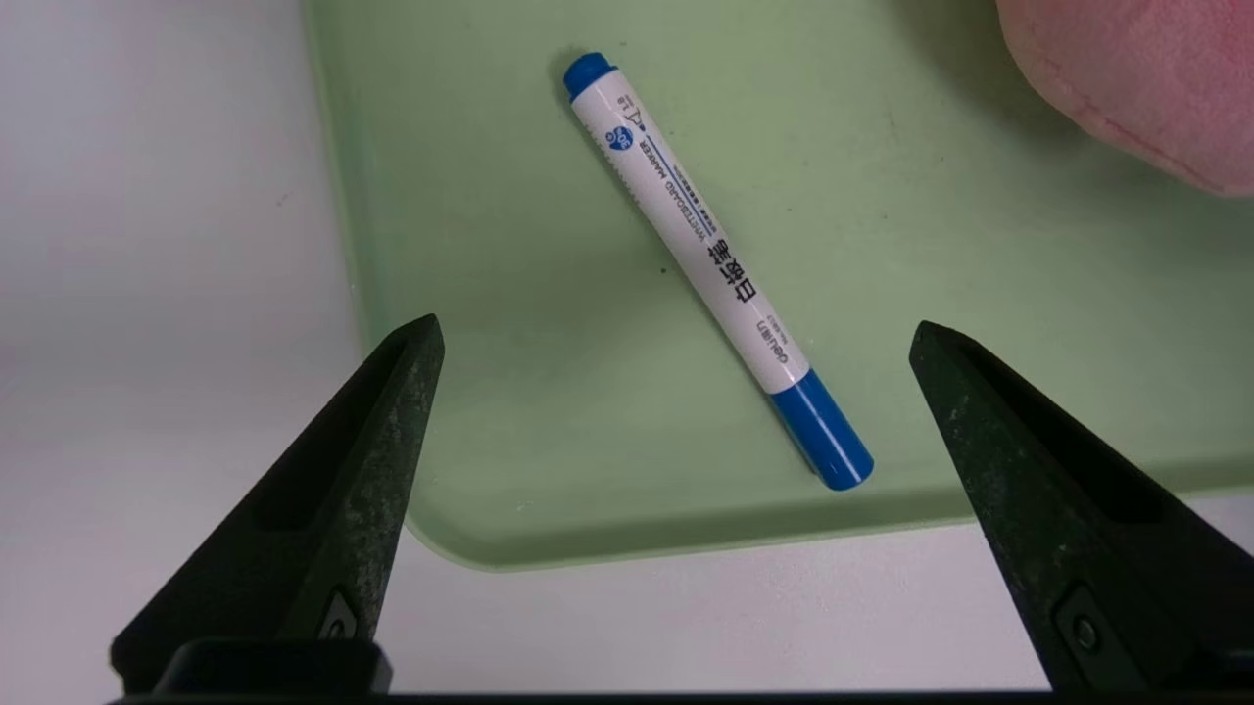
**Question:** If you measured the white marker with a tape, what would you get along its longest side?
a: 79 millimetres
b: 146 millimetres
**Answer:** b: 146 millimetres

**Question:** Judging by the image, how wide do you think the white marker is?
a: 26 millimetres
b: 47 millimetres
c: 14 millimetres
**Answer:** c: 14 millimetres

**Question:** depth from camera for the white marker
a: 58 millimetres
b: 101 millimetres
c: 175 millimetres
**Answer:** c: 175 millimetres

